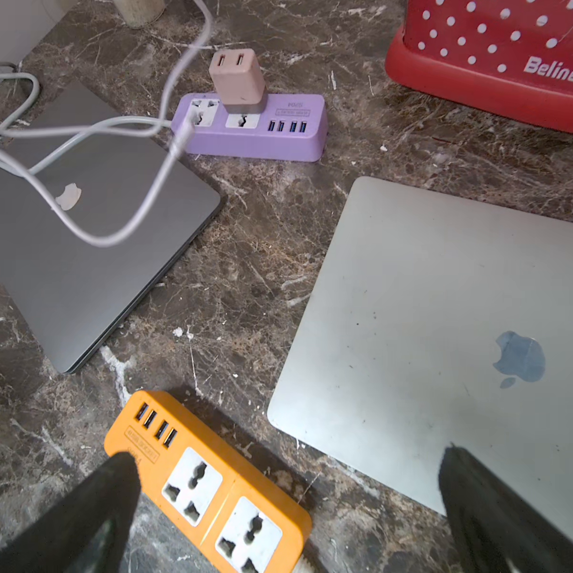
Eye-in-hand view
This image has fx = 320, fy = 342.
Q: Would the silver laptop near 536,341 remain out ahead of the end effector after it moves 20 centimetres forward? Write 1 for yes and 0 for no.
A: 0
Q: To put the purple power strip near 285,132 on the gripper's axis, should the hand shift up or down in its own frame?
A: up
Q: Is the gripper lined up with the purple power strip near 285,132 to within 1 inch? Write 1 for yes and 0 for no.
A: 0
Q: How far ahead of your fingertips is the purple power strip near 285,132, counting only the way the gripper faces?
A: roughly 26.6 centimetres
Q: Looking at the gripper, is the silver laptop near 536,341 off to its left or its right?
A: right
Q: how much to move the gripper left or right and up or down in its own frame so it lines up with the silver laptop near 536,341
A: right 16.8 centimetres, down 4.3 centimetres
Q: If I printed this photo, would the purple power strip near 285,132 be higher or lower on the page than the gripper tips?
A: higher
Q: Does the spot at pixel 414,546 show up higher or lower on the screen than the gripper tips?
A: lower
